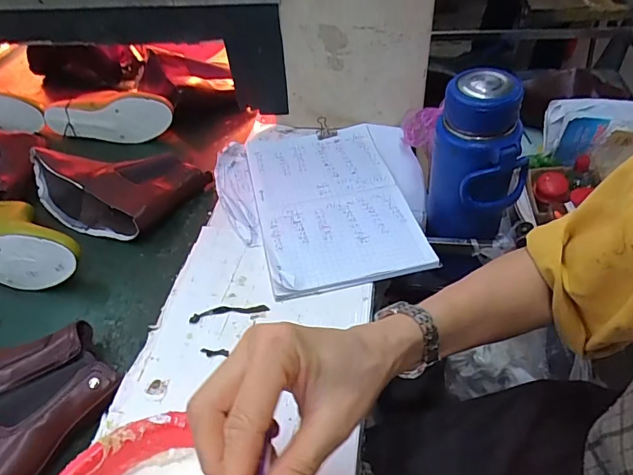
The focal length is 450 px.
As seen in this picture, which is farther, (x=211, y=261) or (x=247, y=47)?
(x=247, y=47)

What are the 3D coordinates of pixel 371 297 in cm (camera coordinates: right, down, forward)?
(6.4, 7.0, 53.1)

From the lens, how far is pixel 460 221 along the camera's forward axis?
1.956ft

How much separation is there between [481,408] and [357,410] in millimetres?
293

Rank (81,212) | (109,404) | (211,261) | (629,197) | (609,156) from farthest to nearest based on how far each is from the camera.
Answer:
1. (81,212)
2. (609,156)
3. (211,261)
4. (109,404)
5. (629,197)

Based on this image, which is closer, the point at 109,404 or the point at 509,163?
the point at 109,404

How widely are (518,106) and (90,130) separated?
762 millimetres

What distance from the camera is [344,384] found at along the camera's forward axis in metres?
0.249

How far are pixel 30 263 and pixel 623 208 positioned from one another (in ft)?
2.110

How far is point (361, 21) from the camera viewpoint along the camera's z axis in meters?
0.658

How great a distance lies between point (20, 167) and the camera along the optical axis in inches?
30.23

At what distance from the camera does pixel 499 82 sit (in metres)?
0.495

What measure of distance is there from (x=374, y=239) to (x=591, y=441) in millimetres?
345

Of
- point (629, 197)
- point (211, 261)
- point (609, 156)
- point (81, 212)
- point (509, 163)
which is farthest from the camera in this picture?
point (81, 212)

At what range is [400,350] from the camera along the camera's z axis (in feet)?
0.943

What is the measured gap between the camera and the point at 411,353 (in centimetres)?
30.1

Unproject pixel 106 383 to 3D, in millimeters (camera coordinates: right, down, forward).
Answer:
(-220, 152, 471)

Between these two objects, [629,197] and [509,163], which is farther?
[509,163]

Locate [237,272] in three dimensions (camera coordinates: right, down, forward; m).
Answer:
(-0.099, 0.043, 0.565)

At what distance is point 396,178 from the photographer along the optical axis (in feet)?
2.217

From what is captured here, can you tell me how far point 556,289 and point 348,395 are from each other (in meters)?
0.207

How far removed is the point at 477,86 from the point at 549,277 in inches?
9.60

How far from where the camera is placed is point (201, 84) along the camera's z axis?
0.883 m
